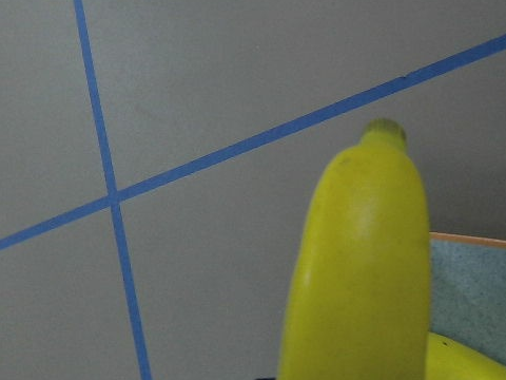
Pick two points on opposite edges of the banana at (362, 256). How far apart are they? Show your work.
Real size ≈ 3.3 cm
Endpoints: (299, 252), (429, 262)
Size in pixels = √((429 − 299)² + (262 − 252)²) = 130 px
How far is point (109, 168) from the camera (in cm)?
44.2
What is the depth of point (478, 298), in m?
0.280
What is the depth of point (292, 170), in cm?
37.9
